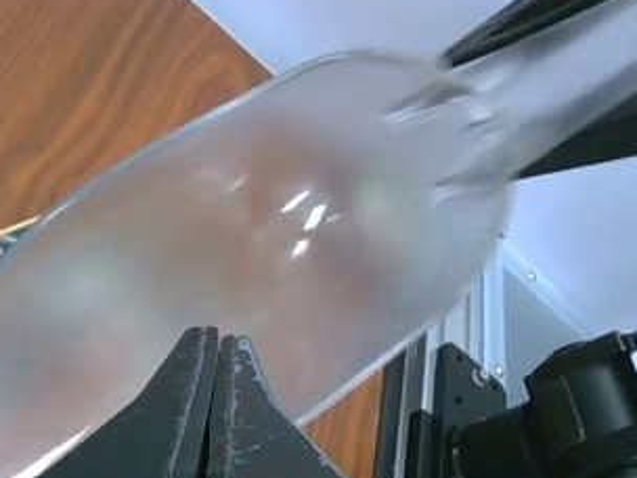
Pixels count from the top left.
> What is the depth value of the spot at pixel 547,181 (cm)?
74.9
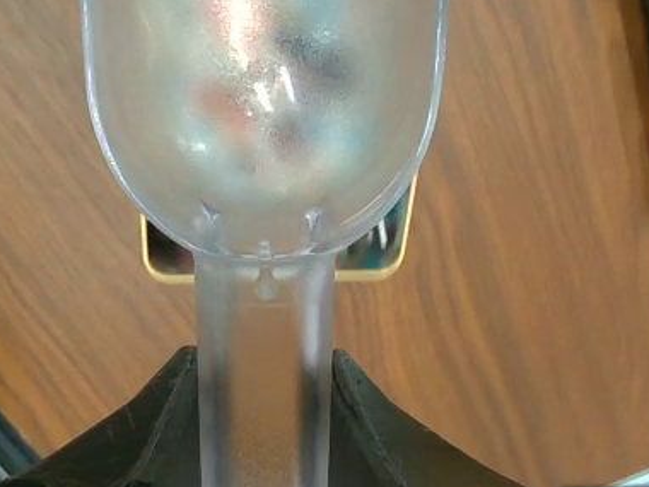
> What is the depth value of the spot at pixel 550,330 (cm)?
40.4
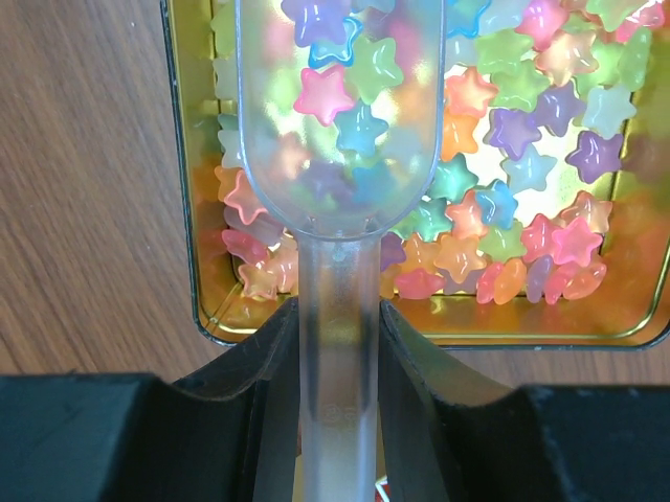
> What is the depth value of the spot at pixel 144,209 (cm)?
19.0
